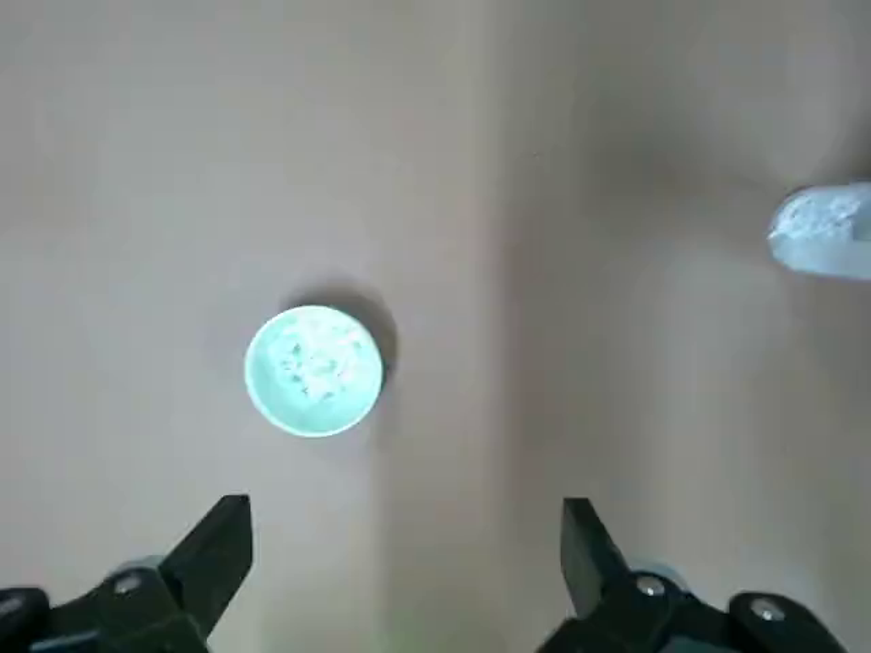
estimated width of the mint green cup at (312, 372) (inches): 5.4
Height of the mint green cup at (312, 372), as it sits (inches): 1.5
